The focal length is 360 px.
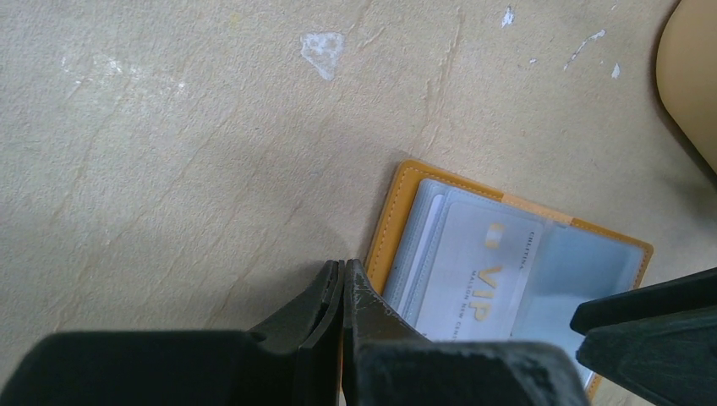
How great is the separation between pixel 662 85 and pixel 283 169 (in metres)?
0.195

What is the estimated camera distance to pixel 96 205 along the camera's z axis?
0.121 metres

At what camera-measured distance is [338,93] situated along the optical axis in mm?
140

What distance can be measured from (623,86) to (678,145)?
2.27 inches

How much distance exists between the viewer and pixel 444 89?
0.505 feet

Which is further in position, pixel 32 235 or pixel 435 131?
pixel 435 131

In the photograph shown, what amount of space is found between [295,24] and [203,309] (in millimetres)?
112

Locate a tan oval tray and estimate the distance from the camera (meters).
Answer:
[688,76], 0.171 meters

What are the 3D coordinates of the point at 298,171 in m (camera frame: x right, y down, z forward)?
(-0.025, -0.014, 0.140)

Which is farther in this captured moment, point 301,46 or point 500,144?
point 500,144

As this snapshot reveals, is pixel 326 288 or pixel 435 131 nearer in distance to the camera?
pixel 326 288

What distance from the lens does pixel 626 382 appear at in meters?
0.120

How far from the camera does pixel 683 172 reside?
0.213m

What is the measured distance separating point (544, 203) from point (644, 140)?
0.241ft

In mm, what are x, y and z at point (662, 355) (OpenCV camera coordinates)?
(95, 48, 115)

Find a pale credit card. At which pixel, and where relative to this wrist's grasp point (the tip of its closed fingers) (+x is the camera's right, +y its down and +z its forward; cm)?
[478,271], offset (5.8, 0.3, 1.0)

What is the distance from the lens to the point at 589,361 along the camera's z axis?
12.5cm

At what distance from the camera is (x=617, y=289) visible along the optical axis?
7.55 inches

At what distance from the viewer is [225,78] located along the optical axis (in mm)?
126
